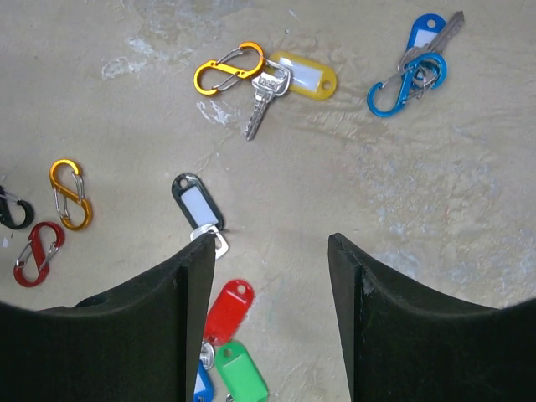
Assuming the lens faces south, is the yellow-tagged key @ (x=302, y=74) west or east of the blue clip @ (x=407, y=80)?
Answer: east
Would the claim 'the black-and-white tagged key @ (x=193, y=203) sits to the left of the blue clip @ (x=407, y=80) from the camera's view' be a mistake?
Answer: no
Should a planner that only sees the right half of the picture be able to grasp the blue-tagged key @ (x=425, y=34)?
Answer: yes
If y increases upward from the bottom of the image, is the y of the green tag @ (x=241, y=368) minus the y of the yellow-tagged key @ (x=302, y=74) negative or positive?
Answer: negative
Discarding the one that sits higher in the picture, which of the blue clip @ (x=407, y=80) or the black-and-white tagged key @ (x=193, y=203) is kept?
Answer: the black-and-white tagged key
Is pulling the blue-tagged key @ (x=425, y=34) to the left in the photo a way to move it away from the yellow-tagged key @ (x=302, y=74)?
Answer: no
